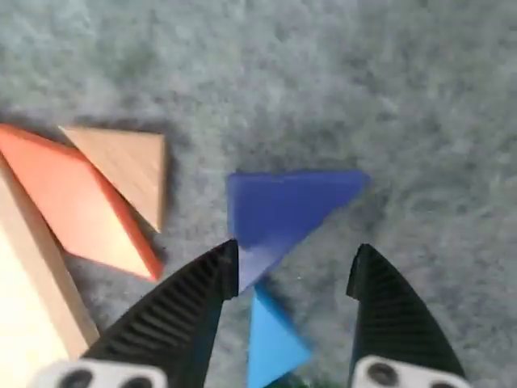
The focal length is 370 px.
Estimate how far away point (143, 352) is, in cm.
8.0
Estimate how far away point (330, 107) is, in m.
0.125
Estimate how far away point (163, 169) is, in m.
0.127
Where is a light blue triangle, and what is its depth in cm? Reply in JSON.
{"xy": [270, 339], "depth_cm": 14.3}
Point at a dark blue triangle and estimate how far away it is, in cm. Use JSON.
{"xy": [278, 206], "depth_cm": 12.7}
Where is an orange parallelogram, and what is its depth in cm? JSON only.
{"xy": [77, 206], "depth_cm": 13.0}
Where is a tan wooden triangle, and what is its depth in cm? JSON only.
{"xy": [126, 166], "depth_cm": 12.5}
